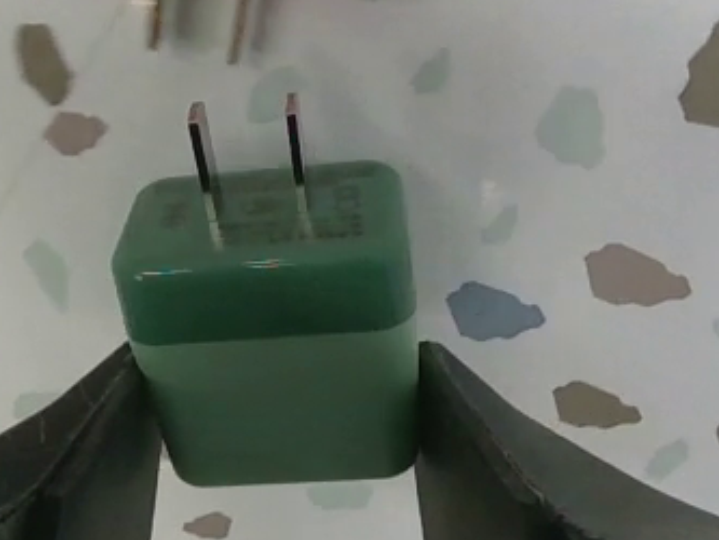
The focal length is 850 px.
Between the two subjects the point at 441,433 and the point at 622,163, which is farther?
the point at 622,163

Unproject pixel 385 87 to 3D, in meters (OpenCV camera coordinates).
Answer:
(0.004, -0.030, 0.140)

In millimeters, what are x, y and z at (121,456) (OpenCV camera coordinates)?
(-31, 24, 108)

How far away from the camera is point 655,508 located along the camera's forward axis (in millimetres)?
78

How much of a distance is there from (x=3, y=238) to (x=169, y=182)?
1.72 inches

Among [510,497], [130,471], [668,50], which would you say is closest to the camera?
[510,497]

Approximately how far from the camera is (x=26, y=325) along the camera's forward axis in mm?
163

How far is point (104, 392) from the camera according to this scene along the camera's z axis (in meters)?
0.11

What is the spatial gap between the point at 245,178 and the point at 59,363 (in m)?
0.07

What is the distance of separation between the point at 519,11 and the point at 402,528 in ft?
0.38

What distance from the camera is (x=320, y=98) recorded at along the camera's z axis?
0.14 meters

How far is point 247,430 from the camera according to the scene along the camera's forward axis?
0.12 meters

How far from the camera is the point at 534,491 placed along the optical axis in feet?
0.28

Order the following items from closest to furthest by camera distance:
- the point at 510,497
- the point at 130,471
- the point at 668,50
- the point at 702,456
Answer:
1. the point at 510,497
2. the point at 130,471
3. the point at 668,50
4. the point at 702,456

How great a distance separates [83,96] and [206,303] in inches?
1.99

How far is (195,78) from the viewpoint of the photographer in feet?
0.45

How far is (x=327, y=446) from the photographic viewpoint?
127 mm

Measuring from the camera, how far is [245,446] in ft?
0.42

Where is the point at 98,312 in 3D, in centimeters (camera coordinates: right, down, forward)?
(-5.1, 0.8, 16.2)

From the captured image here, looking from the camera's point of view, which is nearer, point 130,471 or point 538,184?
point 130,471

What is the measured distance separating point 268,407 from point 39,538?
0.05 m

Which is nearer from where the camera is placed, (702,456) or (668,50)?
(668,50)
